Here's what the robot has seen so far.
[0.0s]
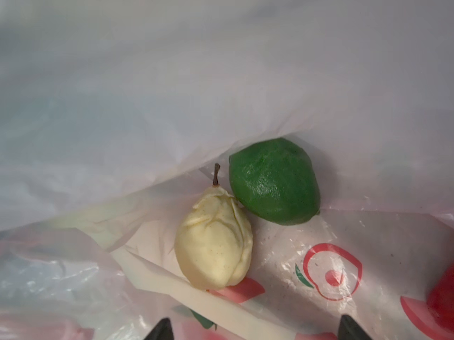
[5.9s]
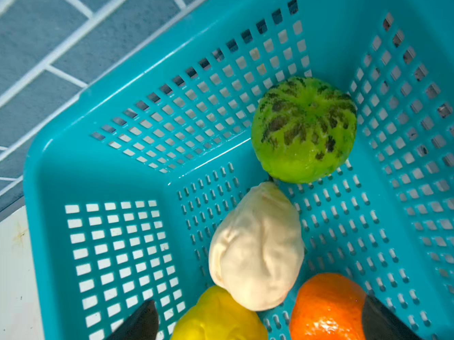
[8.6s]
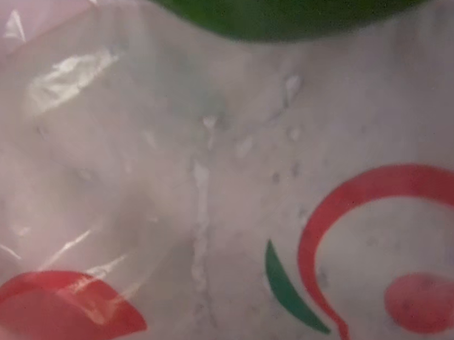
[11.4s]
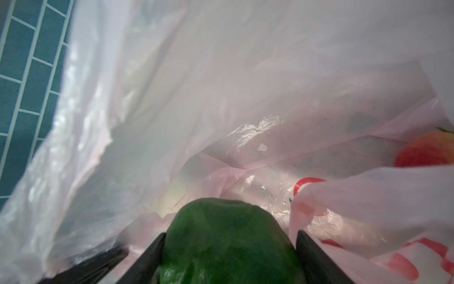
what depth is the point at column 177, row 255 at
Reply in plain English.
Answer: Approximately 7.2 cm.
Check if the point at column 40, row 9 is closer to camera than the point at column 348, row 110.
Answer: No
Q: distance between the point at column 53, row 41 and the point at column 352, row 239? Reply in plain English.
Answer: They're about 74.0 cm apart.
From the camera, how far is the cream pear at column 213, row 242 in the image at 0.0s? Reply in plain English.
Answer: 18.4 cm or so.
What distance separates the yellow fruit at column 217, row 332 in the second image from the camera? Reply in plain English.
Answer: 15.0 cm, roughly.
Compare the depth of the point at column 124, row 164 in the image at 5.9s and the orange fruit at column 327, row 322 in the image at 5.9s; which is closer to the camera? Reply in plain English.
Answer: The orange fruit at column 327, row 322 in the image at 5.9s is the nearer one.
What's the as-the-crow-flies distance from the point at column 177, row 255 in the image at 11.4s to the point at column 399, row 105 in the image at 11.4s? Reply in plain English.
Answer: Just about 25.5 cm.
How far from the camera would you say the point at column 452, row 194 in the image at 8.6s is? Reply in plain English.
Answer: The point at column 452, row 194 in the image at 8.6s sits about 9.3 cm away.
